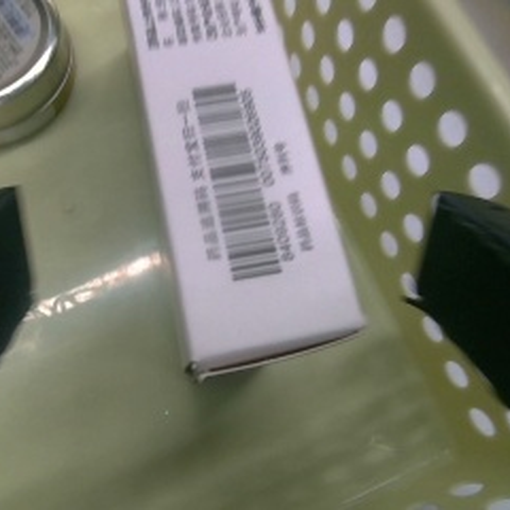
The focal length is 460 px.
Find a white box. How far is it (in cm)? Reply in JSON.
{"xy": [266, 292], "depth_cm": 7.4}
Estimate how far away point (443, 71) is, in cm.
11.0
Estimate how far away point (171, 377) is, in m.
0.159
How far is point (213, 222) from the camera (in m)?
0.078
